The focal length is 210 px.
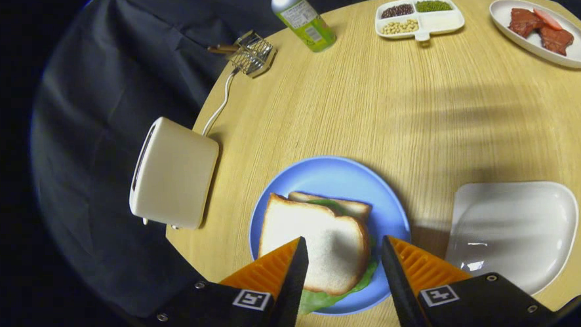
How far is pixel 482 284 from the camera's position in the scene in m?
0.047

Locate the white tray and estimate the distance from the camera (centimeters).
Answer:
[517,230], 9.4 centimeters

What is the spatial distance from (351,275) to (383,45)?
365mm

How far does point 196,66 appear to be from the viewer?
3.170 feet

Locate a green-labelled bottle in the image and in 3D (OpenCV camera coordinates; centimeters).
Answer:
(302, 18), at (0.2, -28.6, 29.4)

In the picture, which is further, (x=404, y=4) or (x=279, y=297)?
(x=404, y=4)

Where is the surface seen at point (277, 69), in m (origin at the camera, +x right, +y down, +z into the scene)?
(-0.039, -0.241, 0.448)

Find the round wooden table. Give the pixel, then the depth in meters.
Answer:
(441, 112), 0.185 meters

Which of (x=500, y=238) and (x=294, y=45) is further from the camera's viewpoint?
(x=294, y=45)

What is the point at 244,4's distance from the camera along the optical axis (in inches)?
23.81

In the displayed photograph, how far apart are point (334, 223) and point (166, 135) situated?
353 millimetres

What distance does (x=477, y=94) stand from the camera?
6.21 inches

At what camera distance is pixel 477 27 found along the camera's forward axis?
16.0 cm

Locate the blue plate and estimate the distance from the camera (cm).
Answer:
[336, 177], 23.6 cm

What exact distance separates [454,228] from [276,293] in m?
0.159

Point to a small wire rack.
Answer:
[252,54]

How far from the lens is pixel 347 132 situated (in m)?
0.261

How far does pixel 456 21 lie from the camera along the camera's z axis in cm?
17.9

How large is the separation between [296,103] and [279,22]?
619 millimetres

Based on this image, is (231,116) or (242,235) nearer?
(242,235)

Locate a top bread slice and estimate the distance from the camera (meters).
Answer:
(317, 242), 0.197 meters

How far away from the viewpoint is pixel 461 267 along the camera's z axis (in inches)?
4.76

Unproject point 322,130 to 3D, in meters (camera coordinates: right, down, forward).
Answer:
(0.044, -0.053, 0.290)
